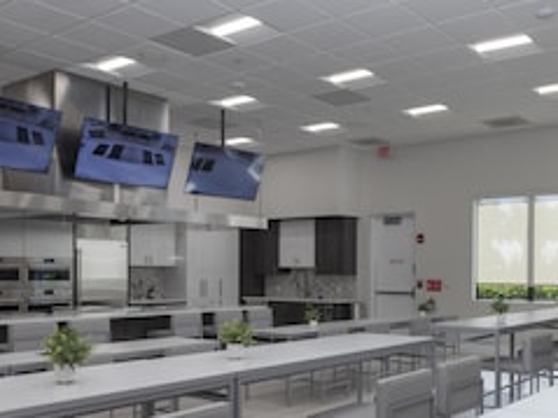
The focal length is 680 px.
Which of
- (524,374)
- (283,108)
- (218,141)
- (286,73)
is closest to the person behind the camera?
(524,374)

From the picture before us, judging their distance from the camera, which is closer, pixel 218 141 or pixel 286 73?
pixel 286 73

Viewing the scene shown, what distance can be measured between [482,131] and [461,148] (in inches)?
22.5

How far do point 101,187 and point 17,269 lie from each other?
5.91 ft

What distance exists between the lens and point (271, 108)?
9.09 metres

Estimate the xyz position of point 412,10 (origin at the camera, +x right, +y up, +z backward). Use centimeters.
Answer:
(113, 161, -574)

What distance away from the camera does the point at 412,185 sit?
1117cm

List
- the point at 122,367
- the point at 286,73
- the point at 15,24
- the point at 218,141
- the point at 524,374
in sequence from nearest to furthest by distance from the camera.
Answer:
1. the point at 122,367
2. the point at 524,374
3. the point at 15,24
4. the point at 286,73
5. the point at 218,141

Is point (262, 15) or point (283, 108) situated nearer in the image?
point (262, 15)

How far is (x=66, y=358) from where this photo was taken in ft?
10.4

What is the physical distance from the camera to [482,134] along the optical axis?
33.8 feet

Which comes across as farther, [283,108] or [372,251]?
[372,251]

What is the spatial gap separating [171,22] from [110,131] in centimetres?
155

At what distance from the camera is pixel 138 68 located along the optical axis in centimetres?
754

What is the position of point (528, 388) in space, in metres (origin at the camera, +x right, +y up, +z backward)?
(2.68, -1.92, -6.81)

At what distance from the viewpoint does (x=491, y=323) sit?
21.4 feet

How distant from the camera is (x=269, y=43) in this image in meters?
6.63

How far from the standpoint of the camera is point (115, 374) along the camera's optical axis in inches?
135

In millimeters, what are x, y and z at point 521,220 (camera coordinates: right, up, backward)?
(3741, -190, -10058)

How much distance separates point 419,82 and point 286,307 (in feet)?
16.3

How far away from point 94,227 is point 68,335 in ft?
20.8

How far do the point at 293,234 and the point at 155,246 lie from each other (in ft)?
7.95

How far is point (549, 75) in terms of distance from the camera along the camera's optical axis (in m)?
7.27
